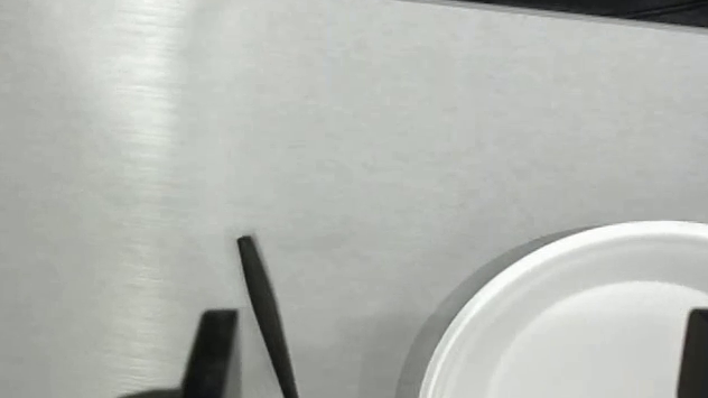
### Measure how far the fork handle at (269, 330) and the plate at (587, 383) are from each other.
I'd say 0.169m.

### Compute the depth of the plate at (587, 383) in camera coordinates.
The depth is 0.436m.

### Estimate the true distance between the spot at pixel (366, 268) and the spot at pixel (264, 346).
Best guess: 0.070m.

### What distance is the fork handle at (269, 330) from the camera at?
The camera is 0.430m from the fork handle at (269, 330).

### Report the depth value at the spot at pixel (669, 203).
About 0.418m from the camera.

